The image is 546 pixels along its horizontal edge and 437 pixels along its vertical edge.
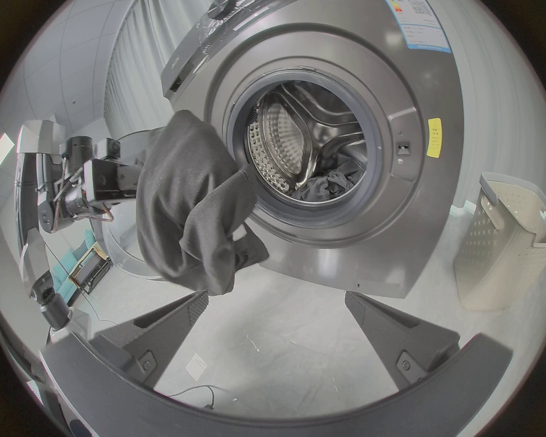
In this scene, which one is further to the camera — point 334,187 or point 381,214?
point 334,187

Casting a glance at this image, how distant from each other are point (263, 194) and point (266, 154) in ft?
0.938

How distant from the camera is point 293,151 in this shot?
0.558m

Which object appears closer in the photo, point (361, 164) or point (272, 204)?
point (272, 204)

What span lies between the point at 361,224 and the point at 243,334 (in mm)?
534

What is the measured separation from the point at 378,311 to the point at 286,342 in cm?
48.1

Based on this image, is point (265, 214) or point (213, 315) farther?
point (213, 315)

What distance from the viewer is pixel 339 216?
29.3cm

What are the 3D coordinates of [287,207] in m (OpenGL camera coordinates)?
(0.040, 0.029, -0.404)

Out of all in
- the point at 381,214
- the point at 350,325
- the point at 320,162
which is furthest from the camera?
the point at 320,162

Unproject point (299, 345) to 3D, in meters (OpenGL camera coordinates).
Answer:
(0.085, -0.398, -0.369)

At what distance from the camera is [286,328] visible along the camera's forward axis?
1.401 feet

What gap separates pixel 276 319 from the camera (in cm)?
46.4

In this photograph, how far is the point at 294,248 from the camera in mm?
435

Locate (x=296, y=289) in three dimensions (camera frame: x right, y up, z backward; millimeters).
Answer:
(93, -281, -540)

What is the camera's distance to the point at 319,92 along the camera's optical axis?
371mm

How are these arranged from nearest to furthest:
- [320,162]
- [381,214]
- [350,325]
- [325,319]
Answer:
[381,214] → [350,325] → [325,319] → [320,162]

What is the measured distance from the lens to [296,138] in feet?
1.689

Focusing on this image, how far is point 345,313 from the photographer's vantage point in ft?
1.311

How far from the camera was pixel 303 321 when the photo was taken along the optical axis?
1.408ft

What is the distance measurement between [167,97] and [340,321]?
2.816 ft

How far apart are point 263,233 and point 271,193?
134 millimetres

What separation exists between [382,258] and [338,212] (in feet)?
0.515
